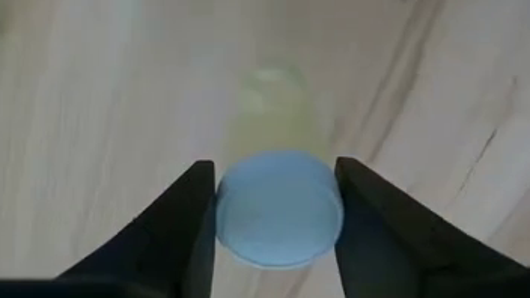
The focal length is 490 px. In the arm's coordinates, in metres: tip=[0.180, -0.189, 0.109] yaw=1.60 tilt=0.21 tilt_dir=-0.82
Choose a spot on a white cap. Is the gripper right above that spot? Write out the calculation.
White cap: pixel (280, 208)
Where the gripper would land: (265, 182)
Offset right in the image ≈ 0.003 m
Offset up in the image ≈ 0.006 m (measured parallel to the ground, though from here the point appears below the landing spot)
Image right, in the arm's axes = (cos(yaw), sin(yaw)) = (cos(1.60), sin(1.60)) = (-0.029, 1.000)
Image up, in the arm's axes = (-sin(yaw), cos(yaw)) = (-1.000, -0.029)
Move = offset right × image right + offset up × image up = 0.003 × (-0.029, 1.000) + 0.006 × (-1.000, -0.029) = (-0.006, 0.003) m
New position = tip + move = (0.180, -0.189) + (-0.006, 0.003) = (0.174, -0.186) m
Length of the move = √((-0.006)² + 0.003²) = 0.007 m
Lined up (within 0.02 m)? 0.007 < 0.02, so yes
